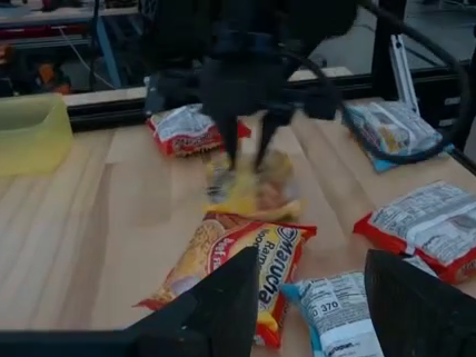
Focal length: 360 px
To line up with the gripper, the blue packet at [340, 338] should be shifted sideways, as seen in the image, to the left.
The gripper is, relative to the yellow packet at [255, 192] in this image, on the right.
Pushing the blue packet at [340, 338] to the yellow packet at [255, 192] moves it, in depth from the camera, farther
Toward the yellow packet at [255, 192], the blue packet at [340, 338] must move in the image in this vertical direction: up.
